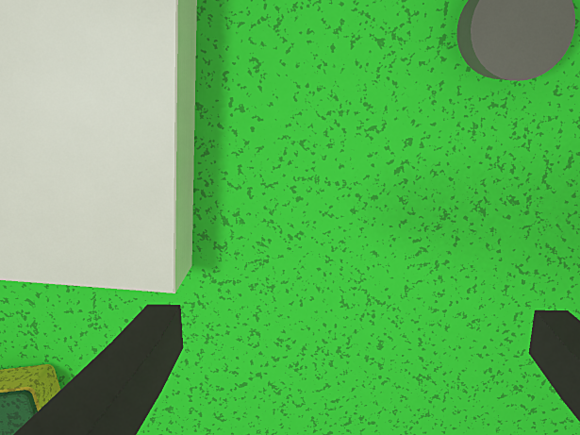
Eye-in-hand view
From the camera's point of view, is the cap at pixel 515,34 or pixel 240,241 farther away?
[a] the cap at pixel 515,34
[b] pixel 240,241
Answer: b
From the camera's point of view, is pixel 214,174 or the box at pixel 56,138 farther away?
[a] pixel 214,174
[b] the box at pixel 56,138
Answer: a
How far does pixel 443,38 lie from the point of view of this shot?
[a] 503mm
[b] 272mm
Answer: b
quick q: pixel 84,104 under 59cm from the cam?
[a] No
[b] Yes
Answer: b
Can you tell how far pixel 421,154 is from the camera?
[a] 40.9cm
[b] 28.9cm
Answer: b
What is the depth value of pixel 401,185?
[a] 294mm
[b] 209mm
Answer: a
